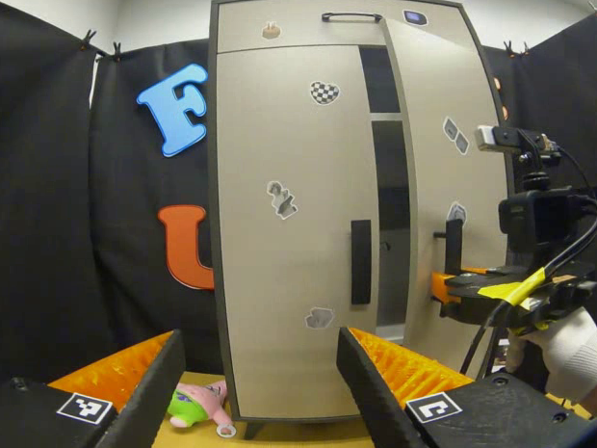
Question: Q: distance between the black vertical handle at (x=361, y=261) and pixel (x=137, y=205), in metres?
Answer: 0.738

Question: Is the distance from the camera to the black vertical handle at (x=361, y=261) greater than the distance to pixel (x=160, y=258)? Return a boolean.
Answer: false

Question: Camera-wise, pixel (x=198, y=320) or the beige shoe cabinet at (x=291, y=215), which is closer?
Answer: beige shoe cabinet at (x=291, y=215)

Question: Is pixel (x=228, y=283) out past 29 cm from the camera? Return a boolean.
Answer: true

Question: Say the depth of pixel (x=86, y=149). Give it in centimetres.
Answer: 79.0

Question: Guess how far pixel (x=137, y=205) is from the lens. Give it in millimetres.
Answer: 871

